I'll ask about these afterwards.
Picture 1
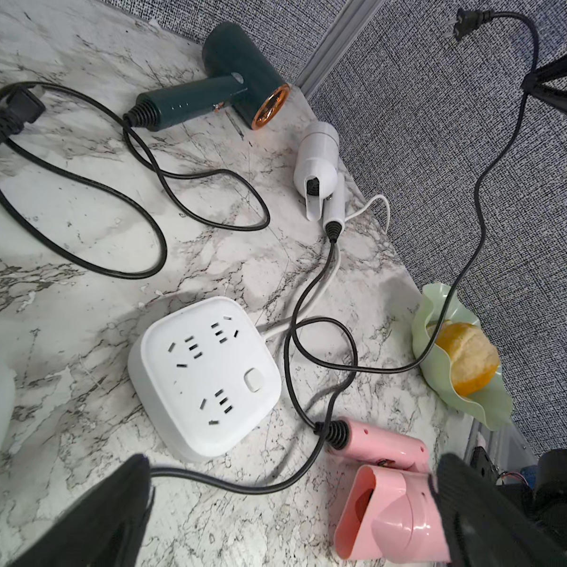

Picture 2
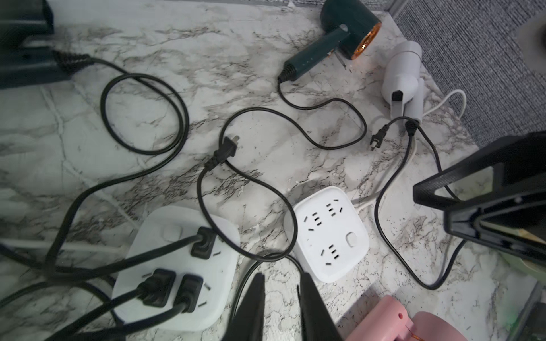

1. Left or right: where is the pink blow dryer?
right
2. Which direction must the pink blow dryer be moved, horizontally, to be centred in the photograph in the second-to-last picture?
left
